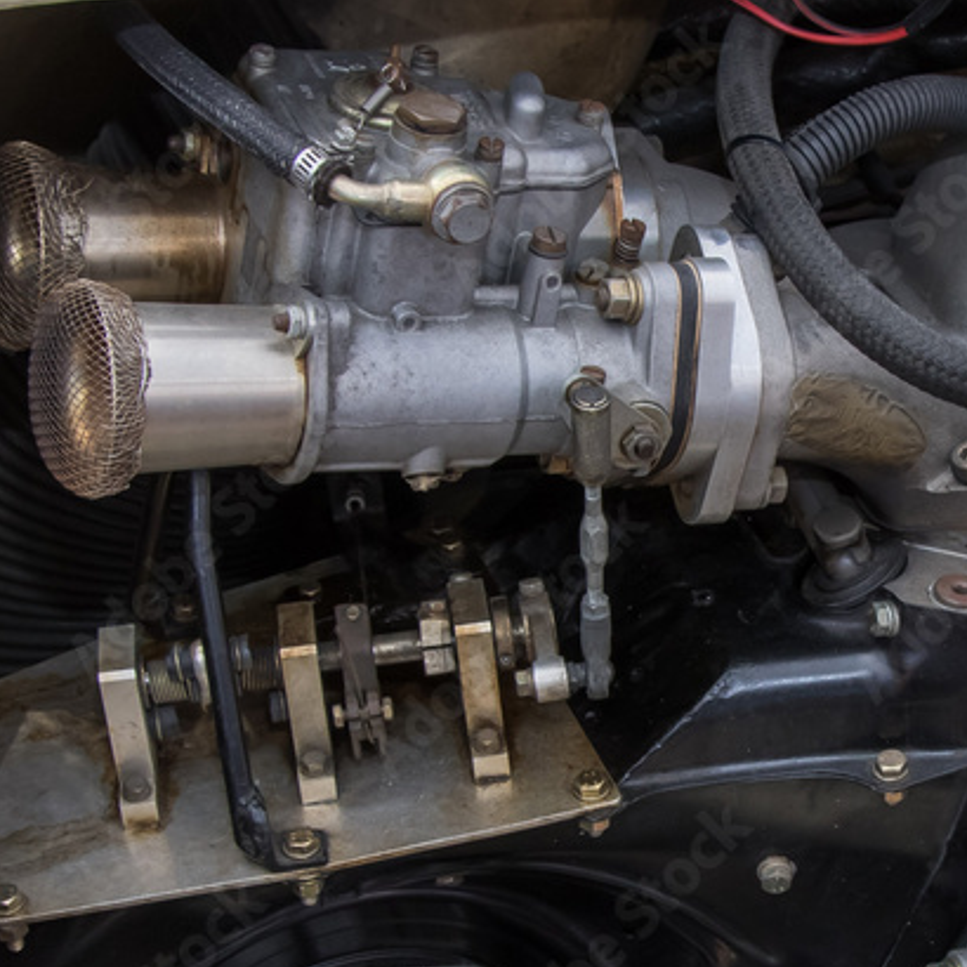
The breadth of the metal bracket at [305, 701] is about 12 millimetres.
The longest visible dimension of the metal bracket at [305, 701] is 64 millimetres.
